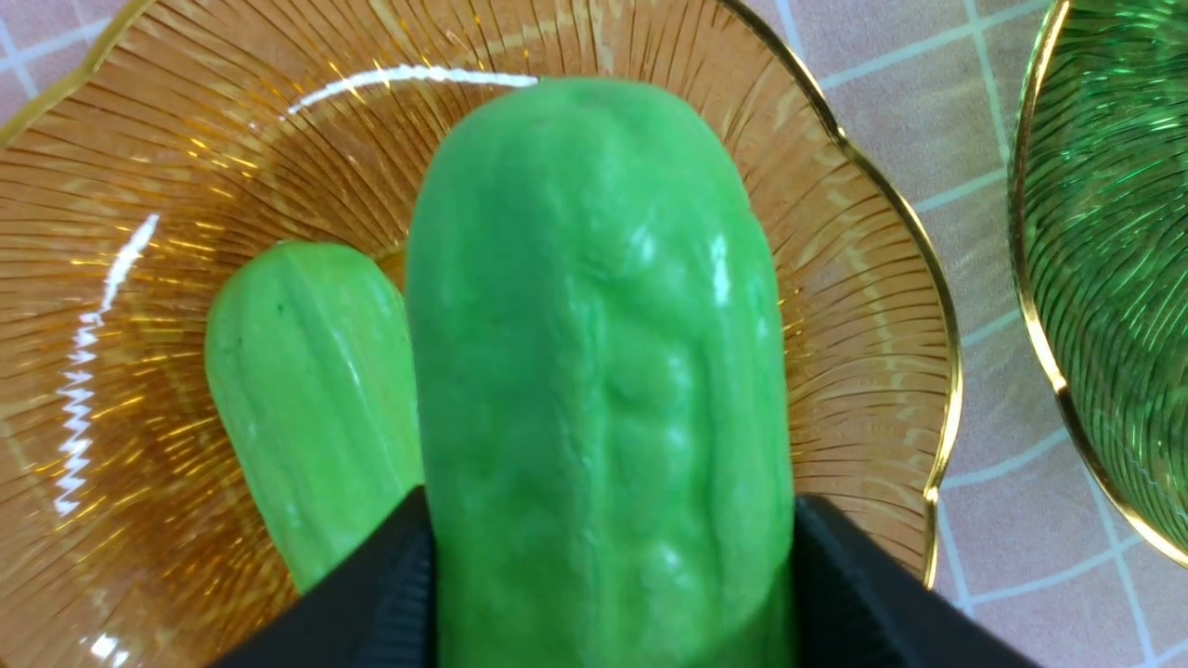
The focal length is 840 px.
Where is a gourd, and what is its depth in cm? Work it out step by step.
Position in the image: (591, 295)
Endpoints: (420, 390), (783, 365)
Apparent size = sqrt((783 - 420)^2 + (390 - 365)^2) = 364 px
Actual size ≈ 4.2 cm
Depth = focal length * actual size / apparent size = 840 * 4.2 / 364 = 9.7 cm
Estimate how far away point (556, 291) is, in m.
0.088
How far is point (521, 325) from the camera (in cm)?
9.0
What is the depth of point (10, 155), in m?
0.181
